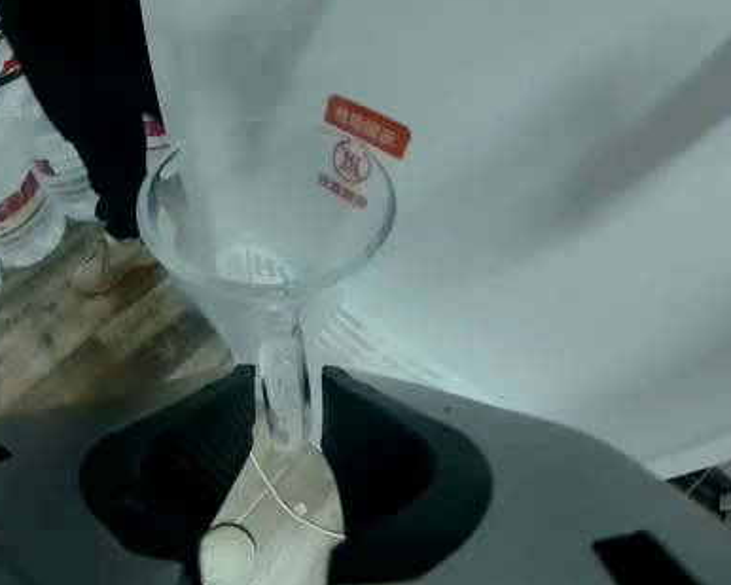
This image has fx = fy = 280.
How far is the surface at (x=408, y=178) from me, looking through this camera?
Looks like 9.1 cm.
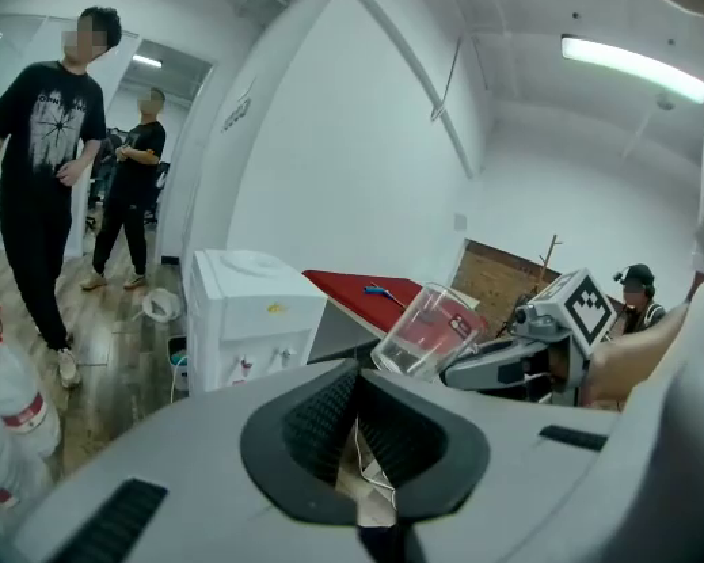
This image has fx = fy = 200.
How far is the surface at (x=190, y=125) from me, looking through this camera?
Looks like 152.4 cm.
